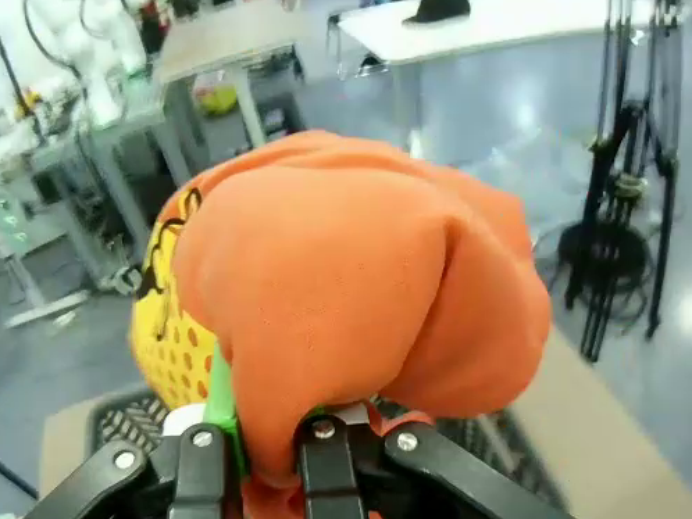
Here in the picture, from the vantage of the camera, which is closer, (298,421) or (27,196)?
(298,421)

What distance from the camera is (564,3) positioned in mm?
1516

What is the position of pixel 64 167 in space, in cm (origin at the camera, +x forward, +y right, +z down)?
(184.0, -115.9, -37.0)

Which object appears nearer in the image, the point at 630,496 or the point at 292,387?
the point at 292,387

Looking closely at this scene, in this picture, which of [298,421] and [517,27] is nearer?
[298,421]

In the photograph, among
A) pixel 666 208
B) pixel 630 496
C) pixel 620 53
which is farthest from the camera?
pixel 666 208

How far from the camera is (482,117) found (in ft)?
9.109

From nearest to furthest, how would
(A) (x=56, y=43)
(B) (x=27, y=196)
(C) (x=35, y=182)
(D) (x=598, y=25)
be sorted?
(D) (x=598, y=25), (A) (x=56, y=43), (C) (x=35, y=182), (B) (x=27, y=196)

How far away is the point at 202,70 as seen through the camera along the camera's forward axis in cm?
159.0

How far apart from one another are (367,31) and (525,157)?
988 mm

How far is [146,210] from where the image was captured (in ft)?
6.907

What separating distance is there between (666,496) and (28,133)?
221.9cm

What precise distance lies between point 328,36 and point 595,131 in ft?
9.133

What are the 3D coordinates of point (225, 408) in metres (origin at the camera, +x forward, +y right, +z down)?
(0.109, -0.027, 0.034)

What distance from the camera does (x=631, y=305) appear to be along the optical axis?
1.513m

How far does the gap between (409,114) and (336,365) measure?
171.6 cm

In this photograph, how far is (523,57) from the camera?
135.73 inches

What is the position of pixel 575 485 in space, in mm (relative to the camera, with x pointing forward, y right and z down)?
(367, 191, 192)

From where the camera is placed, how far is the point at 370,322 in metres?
0.105

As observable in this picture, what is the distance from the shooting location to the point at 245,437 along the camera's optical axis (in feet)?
0.355

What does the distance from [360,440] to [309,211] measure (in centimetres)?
5.1

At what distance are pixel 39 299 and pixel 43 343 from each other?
0.204 m

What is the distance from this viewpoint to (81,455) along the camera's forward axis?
1.600 feet
